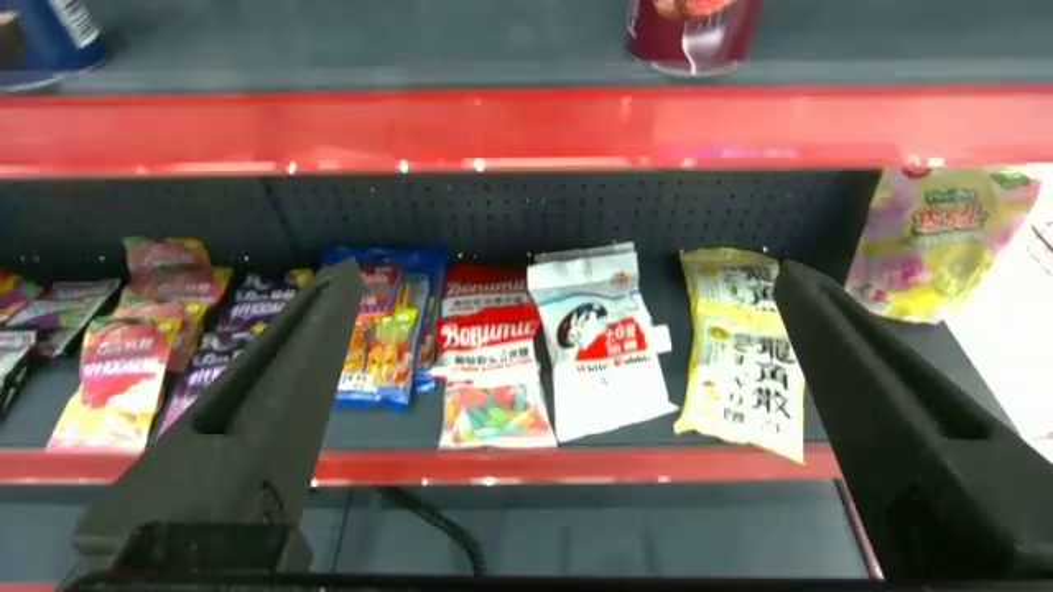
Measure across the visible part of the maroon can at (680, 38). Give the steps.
Actual size: about 6.0 cm
Endpoints: (627, 38), (751, 38)
Apparent size = 751 - 627 = 124 px
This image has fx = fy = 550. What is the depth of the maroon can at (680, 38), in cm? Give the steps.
Distance from the camera = focal length * actual size / apparent size = 550 * 6.0 / 124 = 26.6 cm
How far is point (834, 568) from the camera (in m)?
0.860
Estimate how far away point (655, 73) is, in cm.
27.4
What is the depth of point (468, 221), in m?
0.725
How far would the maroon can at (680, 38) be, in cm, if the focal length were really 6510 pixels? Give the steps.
Distance from the camera = focal length * actual size / apparent size = 6510 * 6.0 / 124 = 315.0 cm
